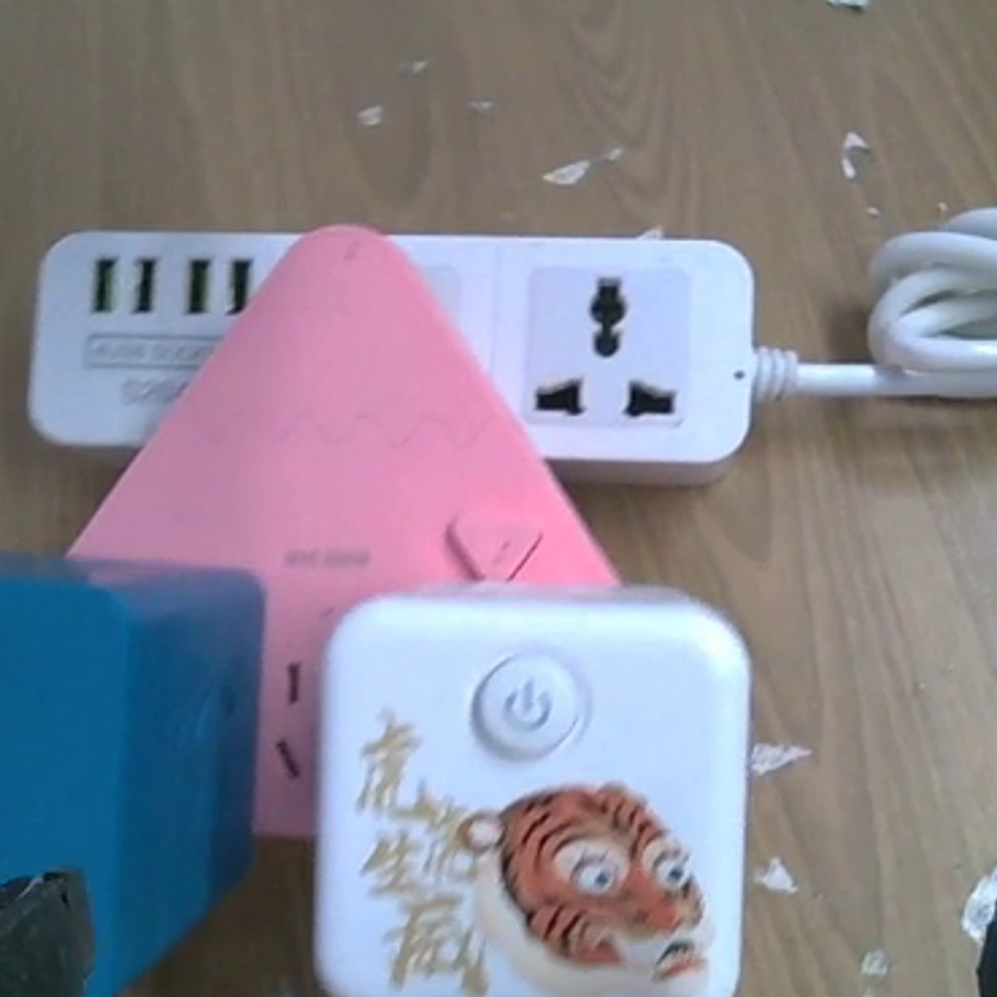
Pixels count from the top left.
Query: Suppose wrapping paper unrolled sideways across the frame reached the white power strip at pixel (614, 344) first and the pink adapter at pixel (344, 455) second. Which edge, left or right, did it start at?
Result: right
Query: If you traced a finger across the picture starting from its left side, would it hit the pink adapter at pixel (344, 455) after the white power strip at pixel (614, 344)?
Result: no
